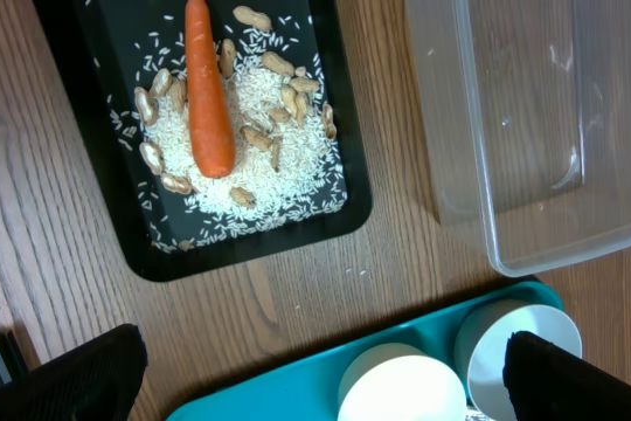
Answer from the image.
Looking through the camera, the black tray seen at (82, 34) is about ten inches away.
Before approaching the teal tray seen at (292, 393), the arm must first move one inch to the left and nine inches down.
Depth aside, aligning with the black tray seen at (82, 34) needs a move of seven inches to the left and three inches up.
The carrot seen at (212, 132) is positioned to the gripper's left.
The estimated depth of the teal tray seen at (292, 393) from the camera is fourteen inches.
